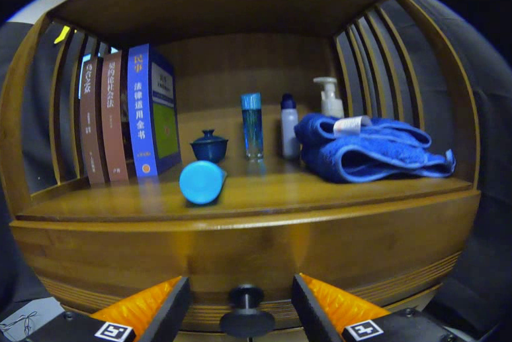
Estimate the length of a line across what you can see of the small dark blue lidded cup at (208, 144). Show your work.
Real size ≈ 6.2 cm
Opposite edges: (191, 142), (226, 148)
Size in the image = sqrt((226 - 191)^2 + (148 - 142)^2) = 36 px
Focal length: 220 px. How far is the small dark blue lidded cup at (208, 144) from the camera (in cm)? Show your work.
Distance = focal length * real size / size in the image = 220 * 6.2 / 36 = 37.9 cm
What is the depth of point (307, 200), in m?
0.149
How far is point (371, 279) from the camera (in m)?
0.142
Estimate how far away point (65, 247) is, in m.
0.132
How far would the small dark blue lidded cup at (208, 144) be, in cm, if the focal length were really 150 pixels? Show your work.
Distance = focal length * real size / size in the image = 150 * 6.2 / 36 = 25.8 cm
